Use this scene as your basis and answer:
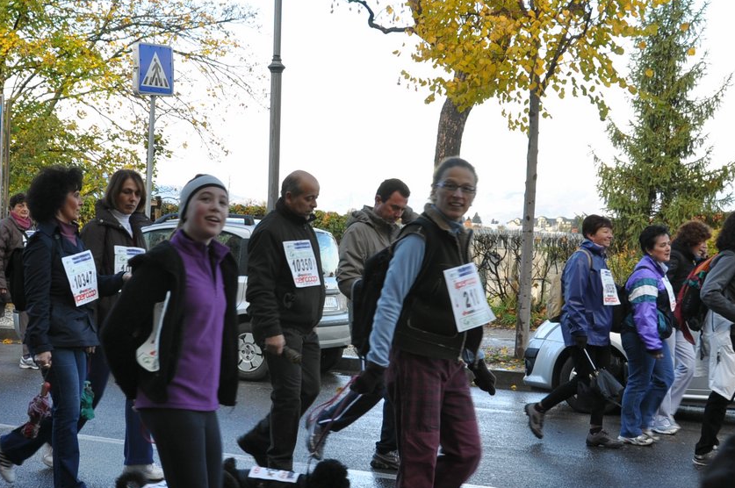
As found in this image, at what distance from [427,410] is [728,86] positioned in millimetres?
40151

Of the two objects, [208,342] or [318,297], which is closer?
[208,342]

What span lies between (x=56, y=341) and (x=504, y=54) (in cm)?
842

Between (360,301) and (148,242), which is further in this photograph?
(148,242)

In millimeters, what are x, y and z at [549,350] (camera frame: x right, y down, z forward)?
(1726, 1019, 10804)

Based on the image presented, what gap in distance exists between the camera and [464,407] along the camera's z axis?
5188mm

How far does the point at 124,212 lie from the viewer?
690 centimetres

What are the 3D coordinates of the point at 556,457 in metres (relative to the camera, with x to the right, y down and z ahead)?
(1.36, 1.55, 8.22)

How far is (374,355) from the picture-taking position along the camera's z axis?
16.2ft

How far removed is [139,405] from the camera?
4.04m

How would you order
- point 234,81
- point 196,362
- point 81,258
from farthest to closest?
1. point 234,81
2. point 81,258
3. point 196,362

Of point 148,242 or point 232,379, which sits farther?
point 148,242

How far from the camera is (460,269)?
5.15 metres

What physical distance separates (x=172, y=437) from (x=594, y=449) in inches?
207

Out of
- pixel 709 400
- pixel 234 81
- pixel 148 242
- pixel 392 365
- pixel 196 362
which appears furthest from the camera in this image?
pixel 234 81

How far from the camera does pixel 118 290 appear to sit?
6387mm

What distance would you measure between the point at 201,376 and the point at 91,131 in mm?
20805

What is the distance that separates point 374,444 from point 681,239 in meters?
3.11

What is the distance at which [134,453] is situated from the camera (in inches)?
257

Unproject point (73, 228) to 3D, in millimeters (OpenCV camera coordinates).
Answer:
(-1683, -88, 6302)

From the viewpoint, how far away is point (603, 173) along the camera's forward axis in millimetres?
41676

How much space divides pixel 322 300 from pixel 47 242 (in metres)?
1.63

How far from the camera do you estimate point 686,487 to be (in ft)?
24.1
